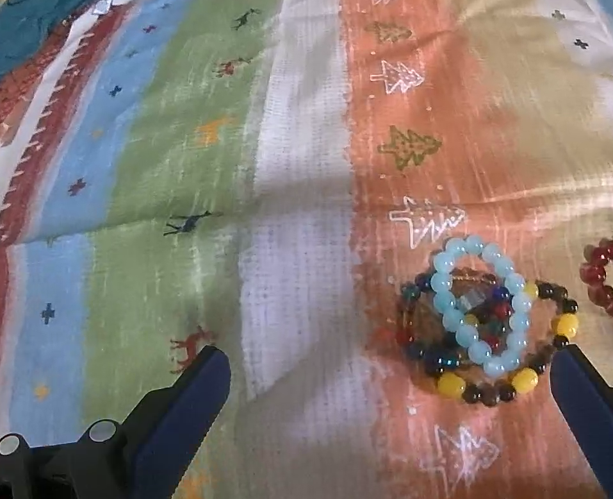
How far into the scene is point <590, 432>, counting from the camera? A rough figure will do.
around 0.07 metres
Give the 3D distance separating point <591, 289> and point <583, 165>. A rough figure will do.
around 0.09 metres
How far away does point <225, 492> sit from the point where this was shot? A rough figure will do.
around 0.17 metres
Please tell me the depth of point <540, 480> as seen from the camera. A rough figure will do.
around 0.15 metres
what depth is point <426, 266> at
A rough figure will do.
around 0.21 metres
